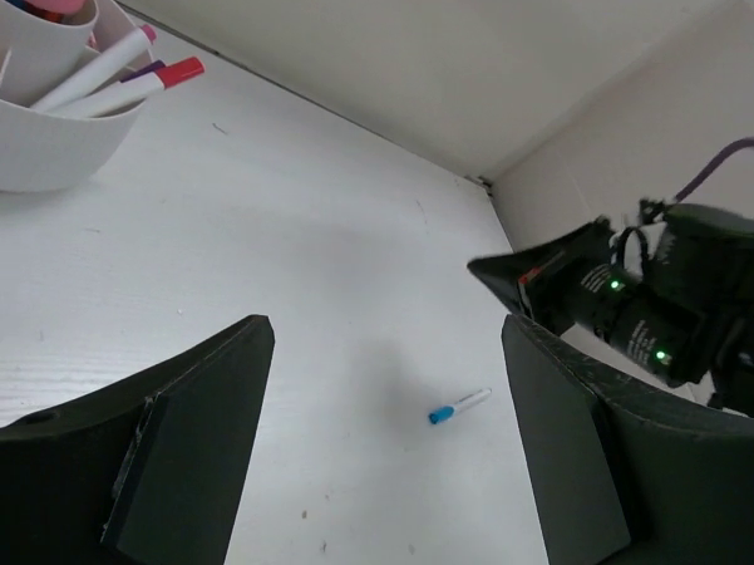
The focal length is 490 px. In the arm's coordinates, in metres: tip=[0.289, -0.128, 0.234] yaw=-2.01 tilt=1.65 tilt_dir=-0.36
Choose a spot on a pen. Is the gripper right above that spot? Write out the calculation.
Pen: at (118, 55)
Going straight down, the gripper lands at: (108, 517)
Gap right in the image ~ -0.125 m (measured in the arm's xy plane; from this camera angle, the point appears right of the landing spot)
Gap up in the image ~ 0.214 m
Image right, in the arm's axes = (cos(yaw), sin(yaw)) = (cos(-2.01), sin(-2.01)) = (-0.425, -0.905)
Image up, in the arm's axes = (-sin(yaw), cos(yaw)) = (0.905, -0.425)
Move = gap right * image right + gap up * image up = -0.125 * (-0.425, -0.905) + 0.214 * (0.905, -0.425) = (0.247, 0.022) m
Goal = tip + move = (0.289, -0.128) + (0.247, 0.022) = (0.536, -0.106) m
Distance to move = sqrt(0.247**2 + 0.022**2) = 0.248 m
Lined up (within 0.02 m)? 0.248 >= 0.02, so no
